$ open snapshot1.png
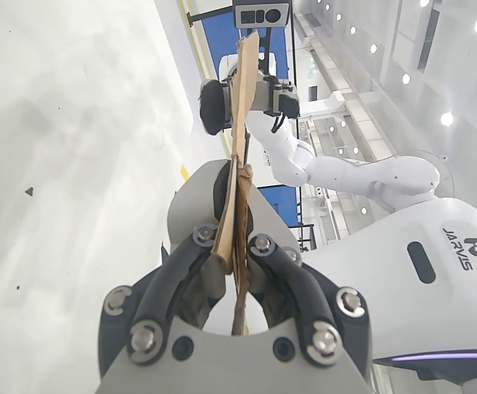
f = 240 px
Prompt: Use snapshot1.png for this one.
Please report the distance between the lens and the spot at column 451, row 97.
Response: 376.6 cm.

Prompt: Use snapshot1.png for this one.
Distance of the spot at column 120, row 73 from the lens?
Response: 36.2 cm.

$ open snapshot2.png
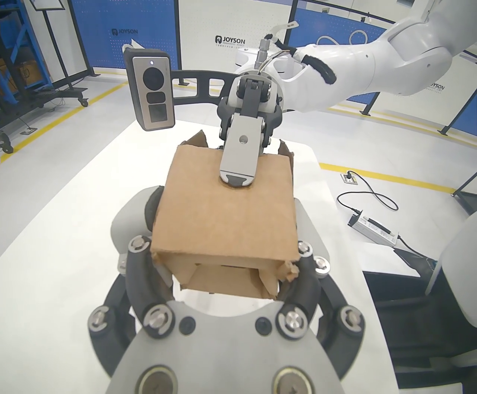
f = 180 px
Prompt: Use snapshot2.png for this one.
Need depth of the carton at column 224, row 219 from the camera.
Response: 9.0 cm.

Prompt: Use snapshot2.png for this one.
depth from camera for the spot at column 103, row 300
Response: 23.0 cm.

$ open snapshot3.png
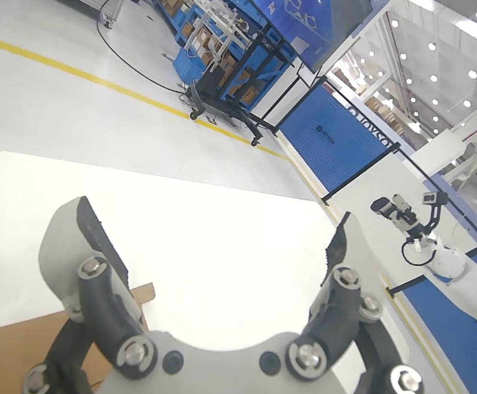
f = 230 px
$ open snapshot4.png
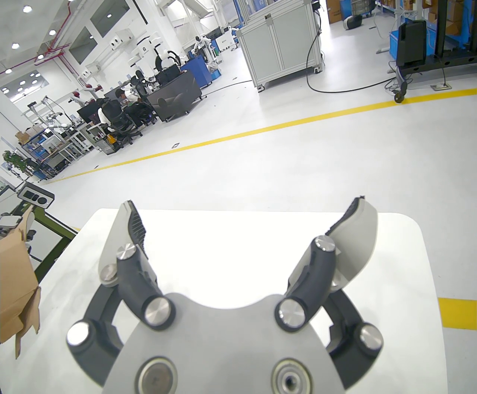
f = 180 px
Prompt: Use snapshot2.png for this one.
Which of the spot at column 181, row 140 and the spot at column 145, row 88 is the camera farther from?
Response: The spot at column 181, row 140.

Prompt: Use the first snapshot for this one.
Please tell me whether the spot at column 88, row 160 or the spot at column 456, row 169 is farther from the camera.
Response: The spot at column 456, row 169.

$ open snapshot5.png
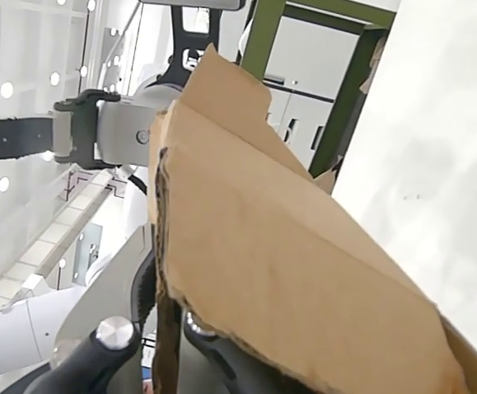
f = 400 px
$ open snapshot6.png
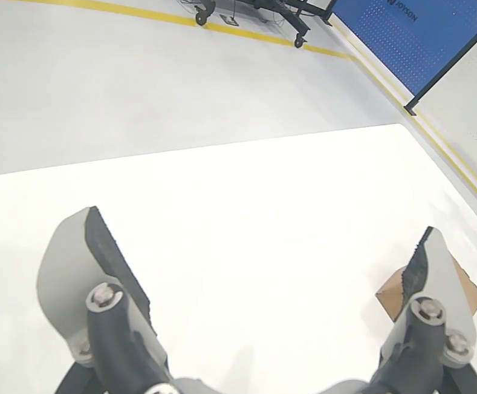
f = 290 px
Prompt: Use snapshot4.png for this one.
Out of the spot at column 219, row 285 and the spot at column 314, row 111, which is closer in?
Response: The spot at column 219, row 285.

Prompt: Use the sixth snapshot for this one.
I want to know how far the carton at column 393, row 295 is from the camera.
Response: 34.5 cm.

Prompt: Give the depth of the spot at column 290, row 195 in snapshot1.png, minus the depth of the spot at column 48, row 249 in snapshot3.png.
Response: 371.5 cm.

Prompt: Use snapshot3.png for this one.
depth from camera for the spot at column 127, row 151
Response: 130.7 cm.

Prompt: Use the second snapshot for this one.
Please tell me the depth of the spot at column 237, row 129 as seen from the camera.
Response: 10.5 cm.

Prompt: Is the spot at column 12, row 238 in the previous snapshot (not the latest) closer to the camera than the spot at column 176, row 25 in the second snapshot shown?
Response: No.

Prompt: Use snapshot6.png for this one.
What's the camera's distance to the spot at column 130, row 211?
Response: 27.5 cm.

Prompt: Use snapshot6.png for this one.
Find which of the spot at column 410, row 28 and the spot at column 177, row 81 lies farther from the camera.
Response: The spot at column 410, row 28.

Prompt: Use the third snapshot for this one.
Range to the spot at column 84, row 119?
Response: 122.6 cm.

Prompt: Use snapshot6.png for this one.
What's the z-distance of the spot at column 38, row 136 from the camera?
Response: 99.6 cm.

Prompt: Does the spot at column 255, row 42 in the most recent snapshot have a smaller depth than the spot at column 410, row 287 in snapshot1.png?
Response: No.

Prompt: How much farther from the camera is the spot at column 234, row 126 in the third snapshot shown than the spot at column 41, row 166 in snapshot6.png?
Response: 192.1 cm.

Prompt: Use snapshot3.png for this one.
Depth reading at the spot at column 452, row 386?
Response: 228.6 cm.

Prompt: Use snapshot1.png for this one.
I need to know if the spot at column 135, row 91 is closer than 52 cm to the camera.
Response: Yes.

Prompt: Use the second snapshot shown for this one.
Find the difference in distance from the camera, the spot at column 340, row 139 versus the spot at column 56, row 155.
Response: 66.4 cm.

